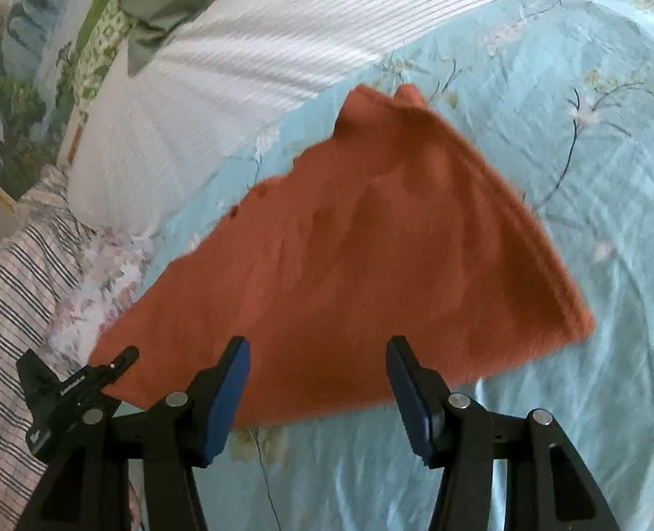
**Question:** Need the farther of the orange garment located at (369, 266) and the spot at pixel (92, 153) from the camera.
**Answer:** spot at pixel (92, 153)

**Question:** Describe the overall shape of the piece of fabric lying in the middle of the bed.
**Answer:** Roughly triangular

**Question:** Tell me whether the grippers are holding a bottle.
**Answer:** No, there is no bottle in the grippers.

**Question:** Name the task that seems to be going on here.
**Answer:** Handling or folding a garment

